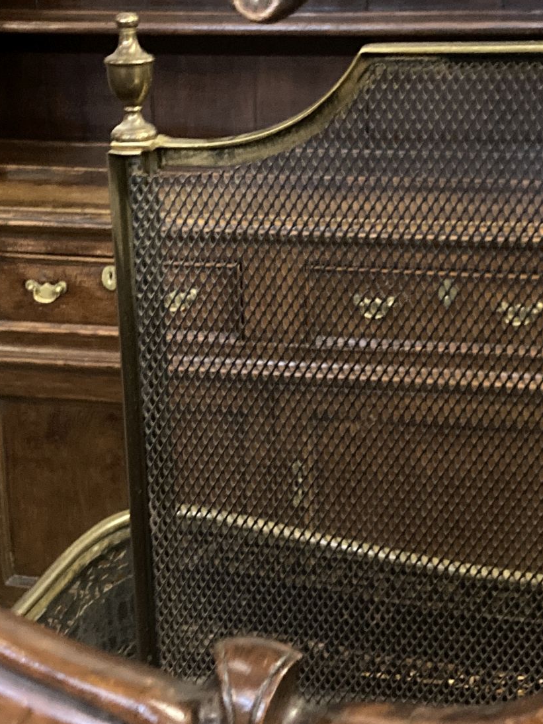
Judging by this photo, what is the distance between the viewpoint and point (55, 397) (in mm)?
2138

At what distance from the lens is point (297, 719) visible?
0.41 meters

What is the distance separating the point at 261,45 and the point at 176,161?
162 cm

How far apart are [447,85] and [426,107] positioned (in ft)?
0.07

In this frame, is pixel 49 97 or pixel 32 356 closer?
pixel 32 356

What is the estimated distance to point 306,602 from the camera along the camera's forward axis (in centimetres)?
91

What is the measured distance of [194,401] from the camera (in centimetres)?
86

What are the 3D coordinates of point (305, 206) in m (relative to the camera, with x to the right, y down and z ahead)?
(0.02, -0.11, 0.86)

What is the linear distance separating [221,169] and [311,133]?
7cm

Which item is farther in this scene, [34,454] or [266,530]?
[34,454]

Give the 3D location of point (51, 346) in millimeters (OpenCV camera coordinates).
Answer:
(-368, -27, 2106)

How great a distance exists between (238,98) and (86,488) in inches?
32.3

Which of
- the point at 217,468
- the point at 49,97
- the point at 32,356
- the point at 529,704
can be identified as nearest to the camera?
the point at 529,704

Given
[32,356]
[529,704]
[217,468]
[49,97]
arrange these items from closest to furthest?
[529,704]
[217,468]
[32,356]
[49,97]

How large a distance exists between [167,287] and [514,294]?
0.96 ft

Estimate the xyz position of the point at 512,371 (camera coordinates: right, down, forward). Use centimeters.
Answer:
(18, 1, 95)

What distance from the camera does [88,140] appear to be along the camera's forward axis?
2.57 metres

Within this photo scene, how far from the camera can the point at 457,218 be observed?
2.90ft

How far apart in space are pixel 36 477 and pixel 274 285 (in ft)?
4.55

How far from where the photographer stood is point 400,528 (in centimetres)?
90

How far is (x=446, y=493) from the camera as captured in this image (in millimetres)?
887

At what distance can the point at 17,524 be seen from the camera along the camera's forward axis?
7.34 feet

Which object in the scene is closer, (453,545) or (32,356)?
(453,545)
